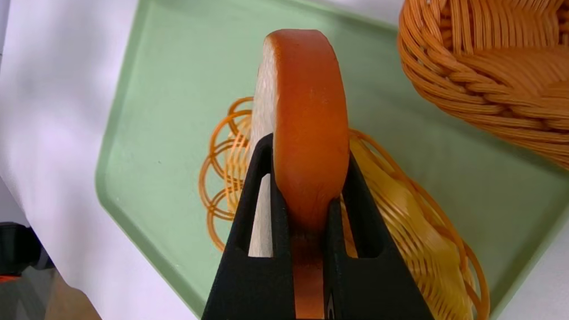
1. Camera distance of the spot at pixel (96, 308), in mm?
432
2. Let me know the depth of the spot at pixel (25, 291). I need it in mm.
2097
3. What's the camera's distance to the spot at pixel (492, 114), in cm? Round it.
12
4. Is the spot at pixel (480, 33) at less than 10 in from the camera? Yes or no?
Yes.
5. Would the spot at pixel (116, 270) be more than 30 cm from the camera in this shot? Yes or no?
Yes.
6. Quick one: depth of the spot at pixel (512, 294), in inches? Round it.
7
